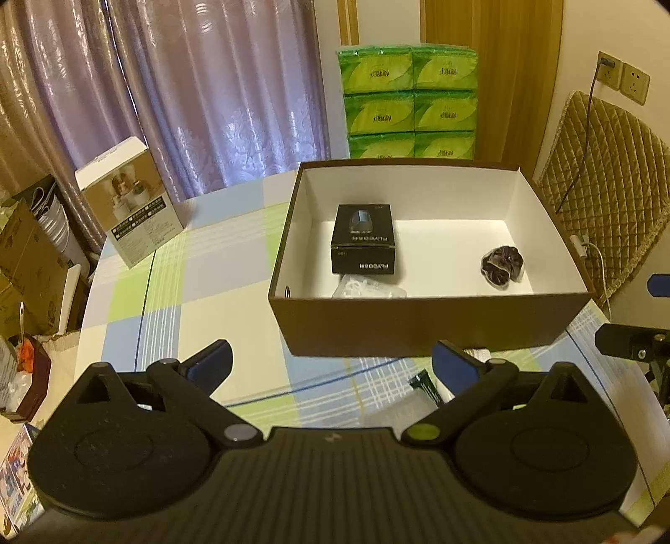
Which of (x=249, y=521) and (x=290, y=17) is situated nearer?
(x=249, y=521)

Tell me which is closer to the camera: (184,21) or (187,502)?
(187,502)

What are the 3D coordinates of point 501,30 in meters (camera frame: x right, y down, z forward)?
(0.400, -0.570, 0.501)

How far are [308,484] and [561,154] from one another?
38.86 inches

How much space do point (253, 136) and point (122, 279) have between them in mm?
1076

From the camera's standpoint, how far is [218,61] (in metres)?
1.03

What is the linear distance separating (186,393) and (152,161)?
48.2 centimetres

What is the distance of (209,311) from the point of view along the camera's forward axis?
41.6cm

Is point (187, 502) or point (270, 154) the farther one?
point (270, 154)

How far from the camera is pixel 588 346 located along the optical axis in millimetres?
314

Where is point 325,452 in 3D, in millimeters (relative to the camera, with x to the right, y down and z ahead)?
(-2, 36, 54)

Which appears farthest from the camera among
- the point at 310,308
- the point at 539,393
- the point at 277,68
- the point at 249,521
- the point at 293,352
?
the point at 277,68

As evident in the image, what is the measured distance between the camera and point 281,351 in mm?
370

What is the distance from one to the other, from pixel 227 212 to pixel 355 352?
1.229 ft

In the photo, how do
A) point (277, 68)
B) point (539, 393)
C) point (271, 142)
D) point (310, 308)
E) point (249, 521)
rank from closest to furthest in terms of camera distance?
point (249, 521), point (539, 393), point (310, 308), point (277, 68), point (271, 142)

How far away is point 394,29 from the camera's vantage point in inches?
22.22

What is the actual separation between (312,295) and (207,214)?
308 mm

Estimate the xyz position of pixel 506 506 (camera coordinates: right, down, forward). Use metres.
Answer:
(0.030, 0.041, 0.036)

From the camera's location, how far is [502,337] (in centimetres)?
30.8

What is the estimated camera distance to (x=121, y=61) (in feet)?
2.56

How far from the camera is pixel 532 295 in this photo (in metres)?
0.25

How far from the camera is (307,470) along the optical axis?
0.05m

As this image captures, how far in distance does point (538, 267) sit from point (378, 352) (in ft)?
0.83
